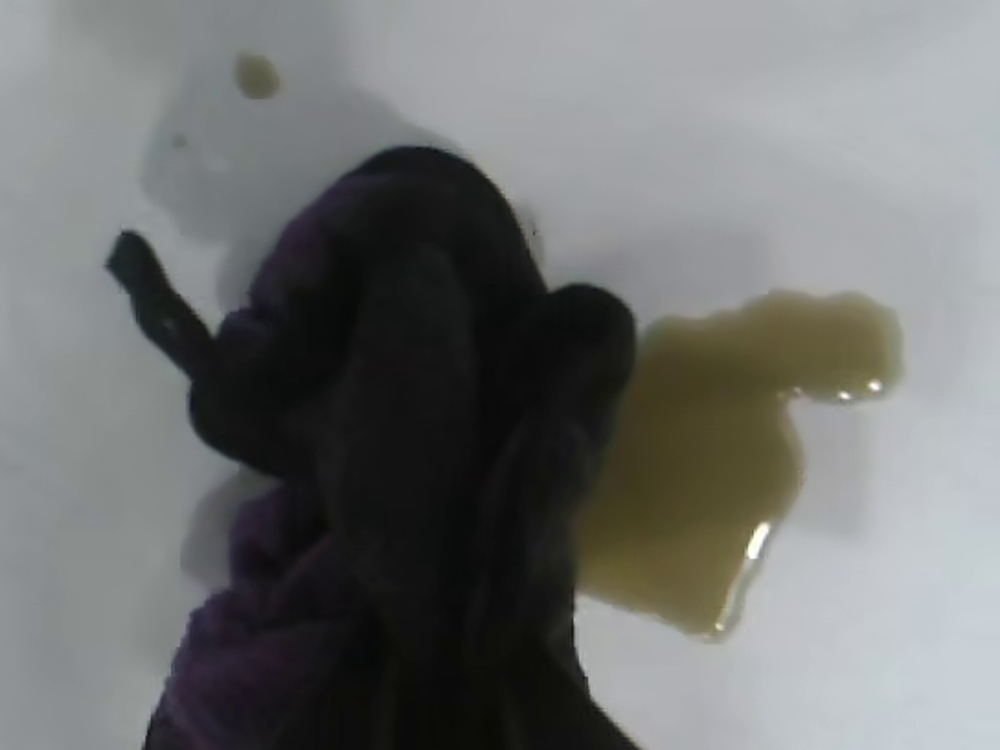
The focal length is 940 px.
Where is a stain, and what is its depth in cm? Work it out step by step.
Pixel: (699, 482)
Endpoints: (607, 598), (811, 297)
Size in pixels = sqrt((811 - 607)**2 + (598 - 297)**2) = 364 px
Actual size ~ 6.0 cm
Distance from the camera = focal length * actual size / size in pixels = 940 * 6.0 / 364 = 15.5 cm
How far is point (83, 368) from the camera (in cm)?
18.4
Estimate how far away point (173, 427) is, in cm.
18.1
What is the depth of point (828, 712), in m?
0.156
